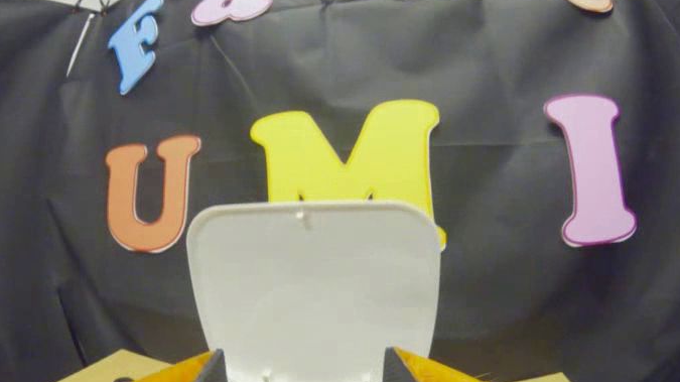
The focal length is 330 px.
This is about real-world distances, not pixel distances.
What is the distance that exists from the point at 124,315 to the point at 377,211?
2.772 ft

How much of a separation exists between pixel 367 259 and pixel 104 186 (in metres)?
0.821

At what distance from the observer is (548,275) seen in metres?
0.473

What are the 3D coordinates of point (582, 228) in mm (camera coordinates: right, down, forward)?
(436, 63, 449)

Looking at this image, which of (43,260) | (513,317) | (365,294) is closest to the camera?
(365,294)

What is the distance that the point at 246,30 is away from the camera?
0.652 metres

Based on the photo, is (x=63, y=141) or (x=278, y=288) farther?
(x=63, y=141)

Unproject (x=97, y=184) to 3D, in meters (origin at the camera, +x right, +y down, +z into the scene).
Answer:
(-0.672, -0.034, 0.712)

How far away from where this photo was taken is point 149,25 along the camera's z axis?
73.0cm

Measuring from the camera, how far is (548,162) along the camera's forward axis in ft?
1.585

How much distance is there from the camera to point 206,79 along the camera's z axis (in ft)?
2.191

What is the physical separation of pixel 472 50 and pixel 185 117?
2.104 feet

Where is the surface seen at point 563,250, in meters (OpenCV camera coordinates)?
(0.403, 0.109, 0.464)

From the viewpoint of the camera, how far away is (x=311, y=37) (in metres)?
0.615

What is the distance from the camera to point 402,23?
0.572m

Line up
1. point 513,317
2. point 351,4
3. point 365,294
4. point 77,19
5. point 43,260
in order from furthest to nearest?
point 77,19
point 43,260
point 351,4
point 513,317
point 365,294

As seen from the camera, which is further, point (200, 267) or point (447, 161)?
point (447, 161)

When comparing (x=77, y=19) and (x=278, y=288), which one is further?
(x=77, y=19)

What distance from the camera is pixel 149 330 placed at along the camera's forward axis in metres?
0.658

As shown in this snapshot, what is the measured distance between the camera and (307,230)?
0.759 ft

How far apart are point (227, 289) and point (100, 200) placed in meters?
0.733

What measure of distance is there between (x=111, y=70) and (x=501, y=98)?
1.051 metres

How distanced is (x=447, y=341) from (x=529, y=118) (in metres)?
0.487
